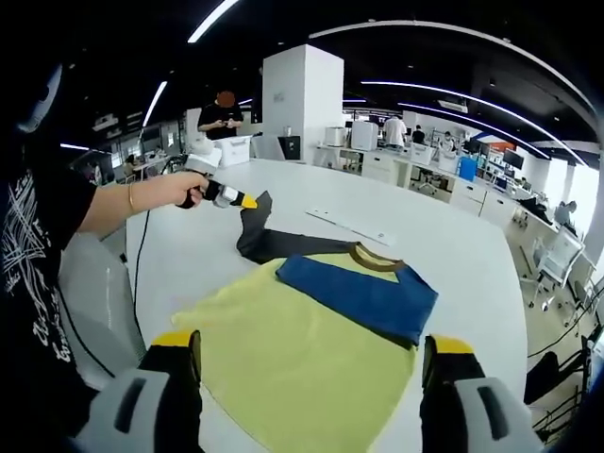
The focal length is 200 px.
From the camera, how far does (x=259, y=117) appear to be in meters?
2.85

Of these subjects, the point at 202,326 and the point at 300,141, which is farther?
the point at 300,141

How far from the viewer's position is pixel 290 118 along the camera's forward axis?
2.54 metres

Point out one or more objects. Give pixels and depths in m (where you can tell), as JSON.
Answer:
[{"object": "yellow T-shirt", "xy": [302, 355], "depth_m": 0.253}, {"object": "olive collar", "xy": [377, 257], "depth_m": 0.447}, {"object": "dark sleeve", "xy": [257, 232]}, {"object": "standing person", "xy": [226, 114], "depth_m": 1.568}, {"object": "white table", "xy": [453, 245], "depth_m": 0.501}, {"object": "thin white strip", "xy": [351, 226], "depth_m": 0.576}]

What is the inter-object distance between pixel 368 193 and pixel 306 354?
2.425ft

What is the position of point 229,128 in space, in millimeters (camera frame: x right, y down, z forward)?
(-823, -1166, 1668)

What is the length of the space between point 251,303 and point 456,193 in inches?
88.41

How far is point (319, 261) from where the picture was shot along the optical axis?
0.43m

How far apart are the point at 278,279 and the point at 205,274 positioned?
168mm

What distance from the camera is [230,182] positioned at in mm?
980

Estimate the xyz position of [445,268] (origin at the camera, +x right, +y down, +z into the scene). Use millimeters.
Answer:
(341, 65, 413)

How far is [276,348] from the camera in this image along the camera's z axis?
10.23 inches

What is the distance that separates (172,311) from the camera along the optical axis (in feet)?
0.96

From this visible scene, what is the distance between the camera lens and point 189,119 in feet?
13.68

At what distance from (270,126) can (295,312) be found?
3.27 m

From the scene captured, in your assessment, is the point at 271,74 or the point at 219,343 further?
the point at 271,74

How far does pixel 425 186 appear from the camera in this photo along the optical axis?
145.96 inches

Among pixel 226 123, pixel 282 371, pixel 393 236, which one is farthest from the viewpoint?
pixel 226 123
